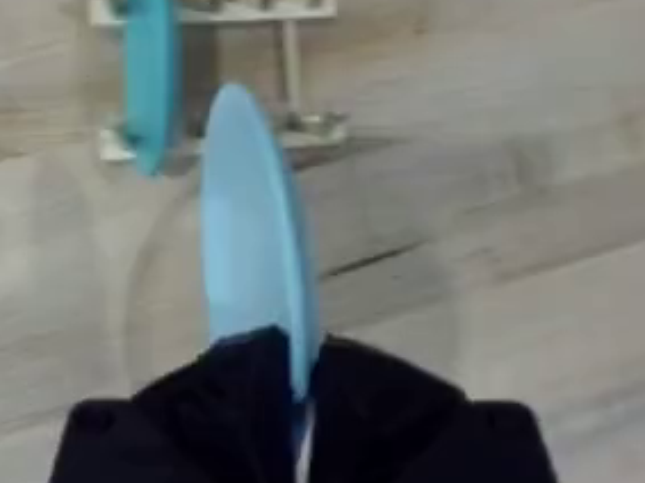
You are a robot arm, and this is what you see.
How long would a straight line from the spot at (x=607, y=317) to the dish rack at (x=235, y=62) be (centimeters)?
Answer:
25.1 cm
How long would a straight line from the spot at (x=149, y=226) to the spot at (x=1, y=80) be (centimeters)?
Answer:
10.6 cm
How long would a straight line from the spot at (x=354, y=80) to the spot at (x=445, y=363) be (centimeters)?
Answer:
16.3 cm
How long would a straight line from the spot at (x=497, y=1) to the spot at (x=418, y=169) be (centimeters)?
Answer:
10.5 cm
